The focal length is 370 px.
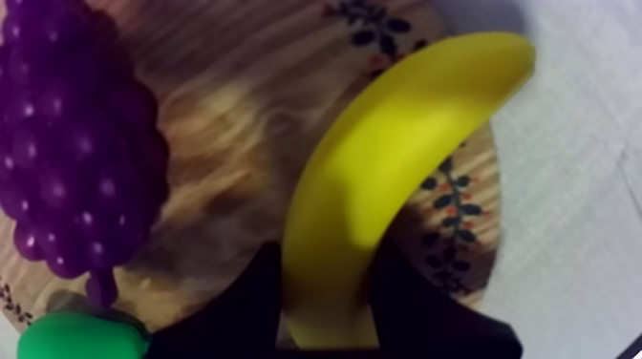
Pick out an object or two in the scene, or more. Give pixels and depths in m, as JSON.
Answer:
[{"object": "round wooden board", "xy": [240, 104], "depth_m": 0.135}, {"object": "grapes", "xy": [75, 143], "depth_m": 0.100}, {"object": "yellow banana", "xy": [382, 181], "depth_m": 0.102}]

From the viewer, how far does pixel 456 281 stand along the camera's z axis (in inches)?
5.89

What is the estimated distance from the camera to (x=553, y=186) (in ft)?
0.489

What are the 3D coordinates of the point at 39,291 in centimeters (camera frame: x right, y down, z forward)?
(-18.8, 7.3, 18.6)

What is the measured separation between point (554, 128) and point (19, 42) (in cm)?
21.3

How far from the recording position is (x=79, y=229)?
106 millimetres

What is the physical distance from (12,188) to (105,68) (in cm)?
5.4

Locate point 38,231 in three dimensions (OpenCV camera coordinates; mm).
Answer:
(-97, 17, 99)

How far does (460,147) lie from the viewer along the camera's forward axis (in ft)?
0.421

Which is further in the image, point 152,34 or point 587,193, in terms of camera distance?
point 587,193

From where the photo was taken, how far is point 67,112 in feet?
0.322

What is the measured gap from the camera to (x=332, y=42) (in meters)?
0.120

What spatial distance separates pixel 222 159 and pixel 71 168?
6.2 centimetres

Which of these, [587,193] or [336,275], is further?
[587,193]

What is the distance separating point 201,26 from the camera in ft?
0.401

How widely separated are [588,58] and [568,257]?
0.334ft

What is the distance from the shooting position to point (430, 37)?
115 millimetres
